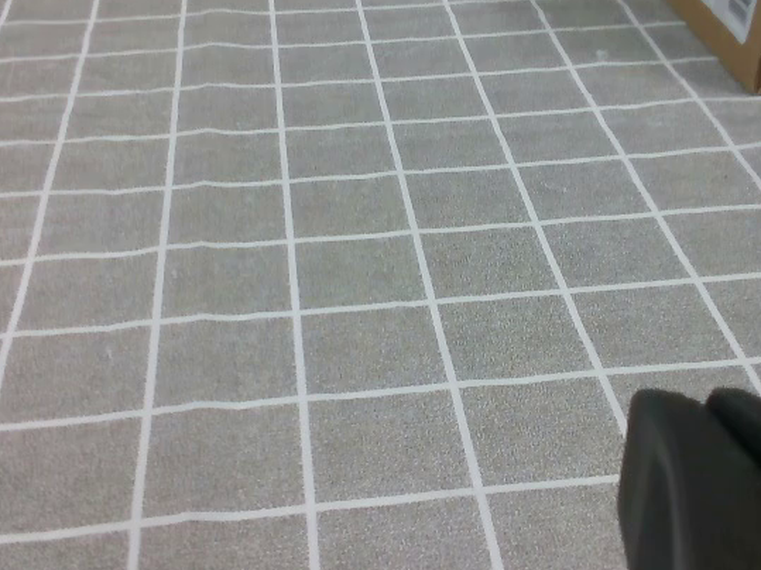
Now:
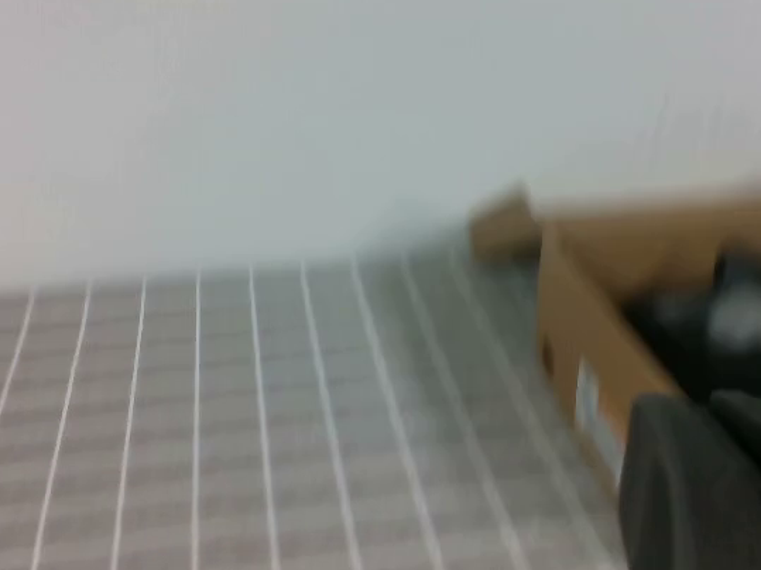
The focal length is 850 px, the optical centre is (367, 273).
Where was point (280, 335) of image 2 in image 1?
out of view
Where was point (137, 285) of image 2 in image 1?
out of view
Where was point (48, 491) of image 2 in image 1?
[8, 4]
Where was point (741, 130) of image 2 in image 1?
out of view
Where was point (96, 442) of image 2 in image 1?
out of view
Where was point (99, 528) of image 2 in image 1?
[67, 33]
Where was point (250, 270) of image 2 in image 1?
out of view
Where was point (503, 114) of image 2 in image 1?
out of view
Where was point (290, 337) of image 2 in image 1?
out of view
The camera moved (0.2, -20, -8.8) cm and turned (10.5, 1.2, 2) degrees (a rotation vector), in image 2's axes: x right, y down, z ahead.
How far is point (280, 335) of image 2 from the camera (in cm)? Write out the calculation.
Same point in image 1: out of view, so can't triangulate
Depth ≈ 72.4 cm
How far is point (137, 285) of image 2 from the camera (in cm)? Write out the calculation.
Same point in image 1: out of view, so can't triangulate
Depth ≈ 79.9 cm
